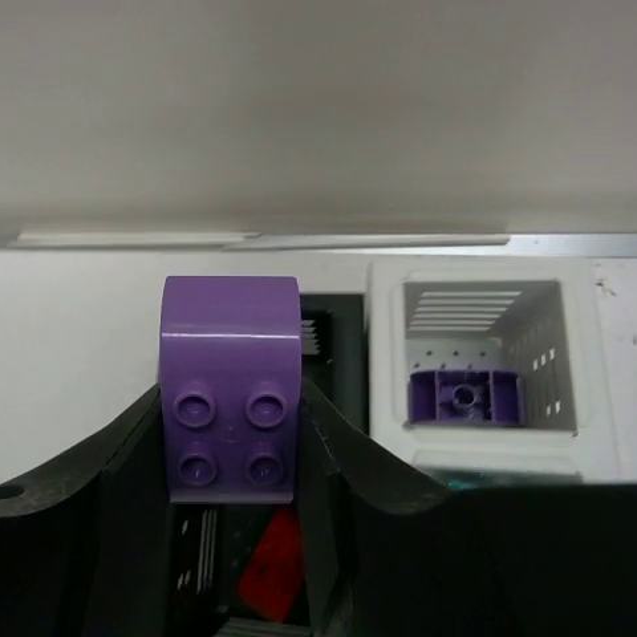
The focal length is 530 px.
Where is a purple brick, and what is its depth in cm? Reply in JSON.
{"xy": [231, 328], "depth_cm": 11.7}
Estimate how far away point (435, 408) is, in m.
0.300
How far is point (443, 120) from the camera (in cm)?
30.8
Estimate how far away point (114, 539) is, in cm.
7.8
